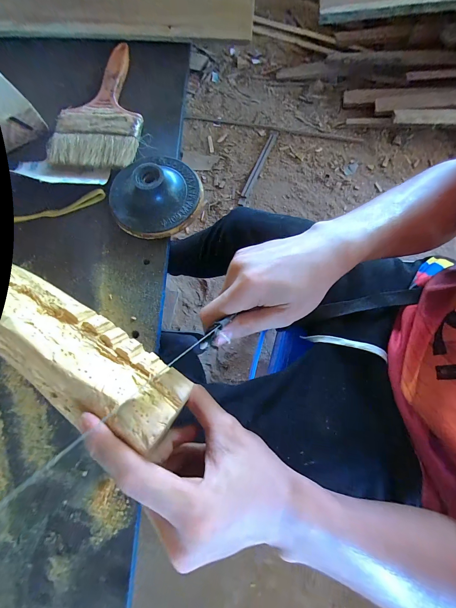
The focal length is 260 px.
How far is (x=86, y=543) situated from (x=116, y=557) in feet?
0.08

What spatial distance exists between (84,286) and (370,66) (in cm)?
167.5

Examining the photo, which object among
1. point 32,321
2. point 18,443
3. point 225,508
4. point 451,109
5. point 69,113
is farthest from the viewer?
point 451,109

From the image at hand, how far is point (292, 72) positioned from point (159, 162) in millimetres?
1568

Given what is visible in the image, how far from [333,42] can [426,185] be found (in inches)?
64.60

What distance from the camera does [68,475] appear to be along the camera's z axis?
0.19 m

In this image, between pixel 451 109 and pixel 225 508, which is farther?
pixel 451 109

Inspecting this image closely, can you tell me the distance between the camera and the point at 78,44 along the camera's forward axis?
33.8cm

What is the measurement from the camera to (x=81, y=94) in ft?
1.31

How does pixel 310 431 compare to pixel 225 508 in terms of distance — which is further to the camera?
pixel 310 431

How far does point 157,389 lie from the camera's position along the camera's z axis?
0.17 m

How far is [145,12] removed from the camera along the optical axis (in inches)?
12.07

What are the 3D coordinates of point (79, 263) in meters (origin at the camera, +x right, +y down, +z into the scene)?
(-0.141, -0.038, 0.244)

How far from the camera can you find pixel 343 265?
23.0 centimetres

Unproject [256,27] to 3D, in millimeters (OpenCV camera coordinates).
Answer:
(156, -1517, 1410)

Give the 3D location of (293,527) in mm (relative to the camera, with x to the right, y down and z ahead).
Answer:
(45, 155, 178)

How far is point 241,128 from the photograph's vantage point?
1.28 metres

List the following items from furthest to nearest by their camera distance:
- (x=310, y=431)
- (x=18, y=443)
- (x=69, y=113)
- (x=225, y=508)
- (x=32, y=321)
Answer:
(x=310, y=431) > (x=69, y=113) > (x=18, y=443) > (x=32, y=321) > (x=225, y=508)

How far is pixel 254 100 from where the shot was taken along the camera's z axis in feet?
4.37

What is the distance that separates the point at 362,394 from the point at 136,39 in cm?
54.3

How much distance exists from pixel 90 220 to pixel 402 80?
1.58 m

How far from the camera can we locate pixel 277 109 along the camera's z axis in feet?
4.34
